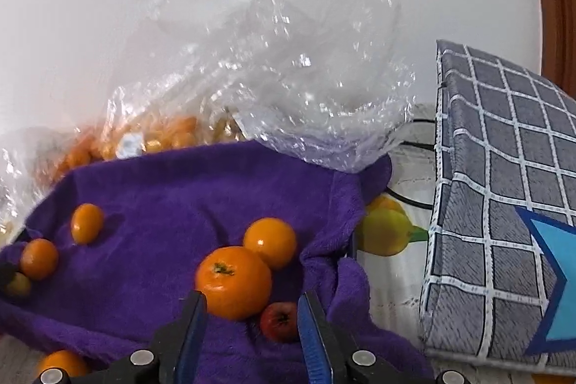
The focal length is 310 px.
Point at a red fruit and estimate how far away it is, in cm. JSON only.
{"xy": [279, 317], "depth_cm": 15.1}
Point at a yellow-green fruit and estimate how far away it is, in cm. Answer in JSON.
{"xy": [386, 230], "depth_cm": 21.0}
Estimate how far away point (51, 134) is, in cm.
41.4
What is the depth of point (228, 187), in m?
0.28
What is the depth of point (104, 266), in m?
0.24
